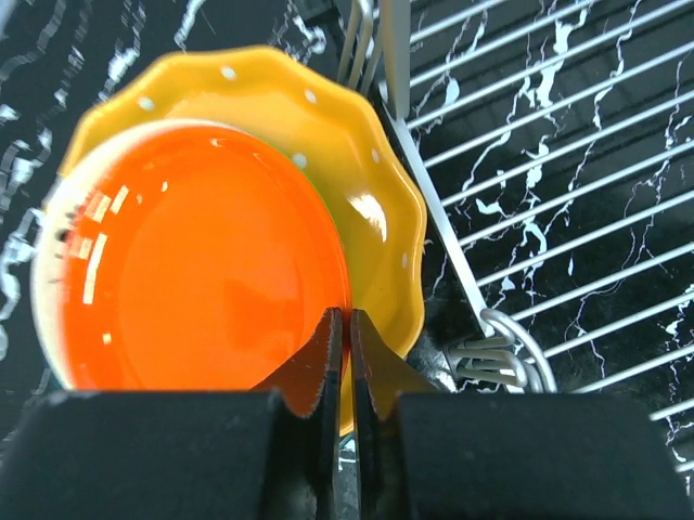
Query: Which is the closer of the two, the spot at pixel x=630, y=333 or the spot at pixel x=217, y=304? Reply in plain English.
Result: Between the spot at pixel x=630, y=333 and the spot at pixel x=217, y=304, the one more in the foreground is the spot at pixel x=217, y=304.
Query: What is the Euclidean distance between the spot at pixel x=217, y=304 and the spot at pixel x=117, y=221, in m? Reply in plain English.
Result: The 3D distance between the spot at pixel x=217, y=304 and the spot at pixel x=117, y=221 comes to 0.065m.
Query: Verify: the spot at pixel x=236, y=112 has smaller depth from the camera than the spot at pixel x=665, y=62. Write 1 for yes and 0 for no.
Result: 1
